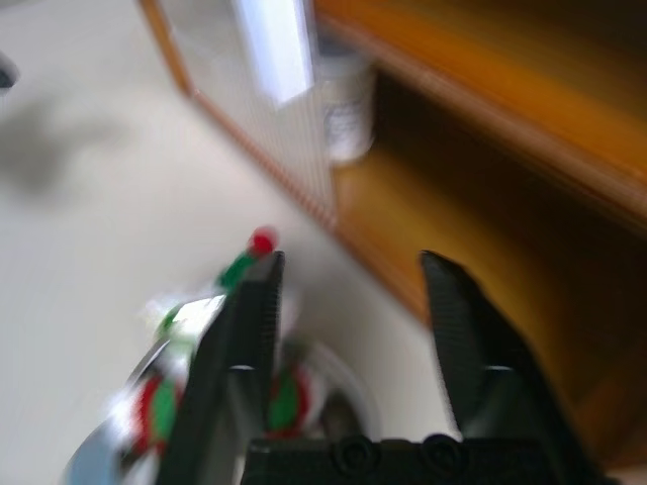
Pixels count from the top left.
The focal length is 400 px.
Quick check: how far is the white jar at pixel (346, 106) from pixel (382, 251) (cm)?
approximately 10.8 cm
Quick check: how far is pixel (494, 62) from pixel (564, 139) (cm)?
approximately 3.6 cm
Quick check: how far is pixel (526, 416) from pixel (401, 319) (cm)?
approximately 19.4 cm
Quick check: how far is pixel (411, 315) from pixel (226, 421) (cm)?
approximately 20.7 cm
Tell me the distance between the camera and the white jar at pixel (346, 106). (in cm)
approximately 28.9 cm
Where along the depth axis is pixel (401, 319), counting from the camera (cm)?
approximately 25.8 cm
